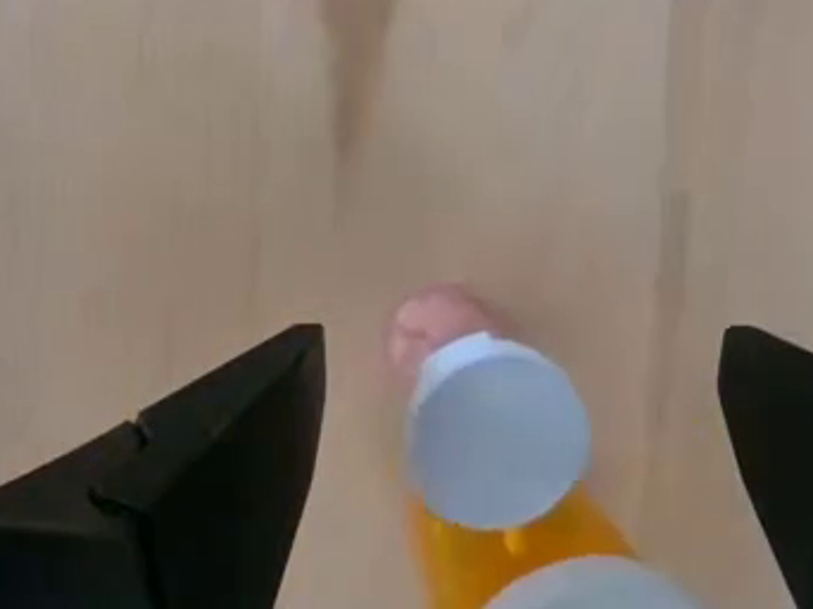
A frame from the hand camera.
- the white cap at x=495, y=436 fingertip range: 1.5 centimeters
